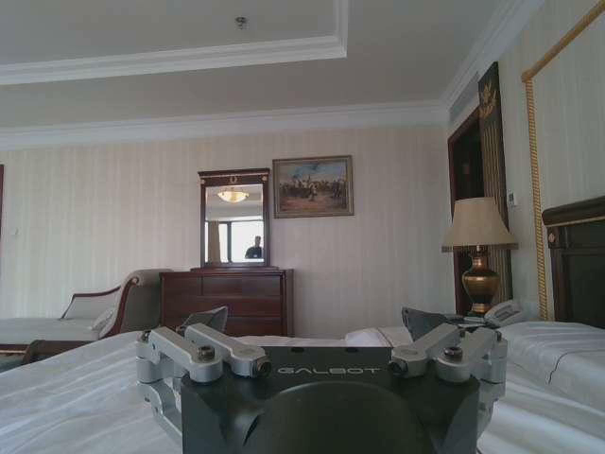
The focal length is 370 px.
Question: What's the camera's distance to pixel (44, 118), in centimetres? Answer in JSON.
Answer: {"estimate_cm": 373.5}

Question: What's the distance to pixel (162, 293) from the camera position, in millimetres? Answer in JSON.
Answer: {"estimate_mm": 3256}

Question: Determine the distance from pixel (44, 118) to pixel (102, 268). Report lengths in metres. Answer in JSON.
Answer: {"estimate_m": 1.628}

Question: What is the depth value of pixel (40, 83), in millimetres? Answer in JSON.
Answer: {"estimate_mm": 3014}

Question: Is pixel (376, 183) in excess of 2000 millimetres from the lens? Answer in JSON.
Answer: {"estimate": true}

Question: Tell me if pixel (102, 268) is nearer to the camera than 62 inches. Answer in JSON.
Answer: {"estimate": false}

